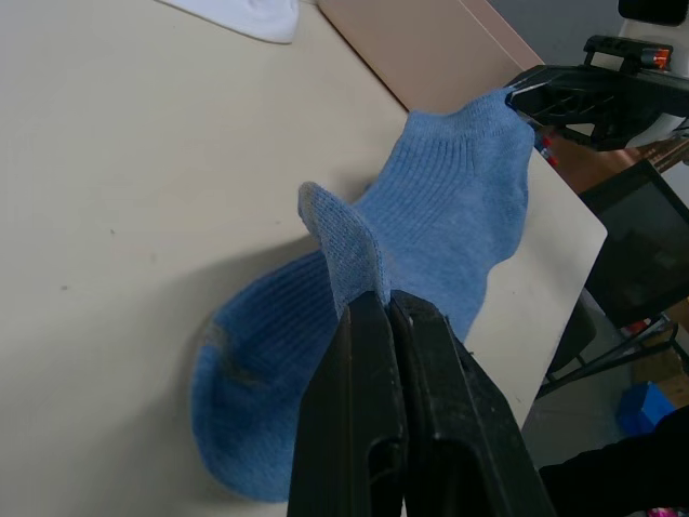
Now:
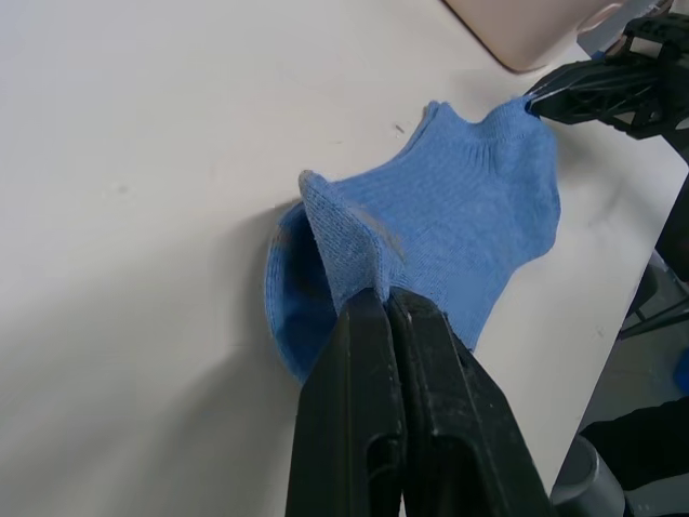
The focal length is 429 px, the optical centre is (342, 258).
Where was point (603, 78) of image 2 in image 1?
moved
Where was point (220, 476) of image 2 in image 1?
out of view
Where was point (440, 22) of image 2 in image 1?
[385, 96]
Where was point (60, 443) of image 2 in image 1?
out of view
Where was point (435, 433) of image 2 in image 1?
on the gripper
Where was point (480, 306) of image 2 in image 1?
hidden
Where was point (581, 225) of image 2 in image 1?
[506, 284]
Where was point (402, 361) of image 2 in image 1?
on the gripper
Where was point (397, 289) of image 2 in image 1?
on the gripper
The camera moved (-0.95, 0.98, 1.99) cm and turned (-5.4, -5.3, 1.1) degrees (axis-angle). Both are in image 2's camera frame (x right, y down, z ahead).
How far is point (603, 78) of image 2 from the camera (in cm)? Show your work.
In image 1: it moved, so can't triangulate
Estimated depth ≈ 22.9 cm
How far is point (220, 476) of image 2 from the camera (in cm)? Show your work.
In image 1: out of view, so can't triangulate
Estimated depth ≈ 10.8 cm
